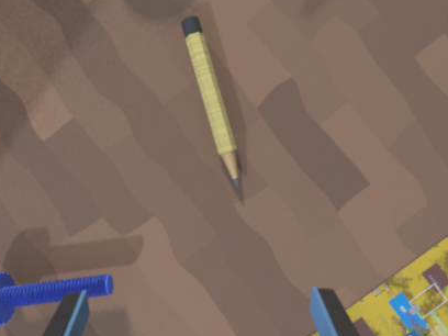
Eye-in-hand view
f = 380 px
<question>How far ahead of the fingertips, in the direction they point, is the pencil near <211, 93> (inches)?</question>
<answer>4.6 inches</answer>
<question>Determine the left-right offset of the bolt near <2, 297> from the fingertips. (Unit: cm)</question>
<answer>left: 10.9 centimeters</answer>
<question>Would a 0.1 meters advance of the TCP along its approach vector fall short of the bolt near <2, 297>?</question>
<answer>no</answer>
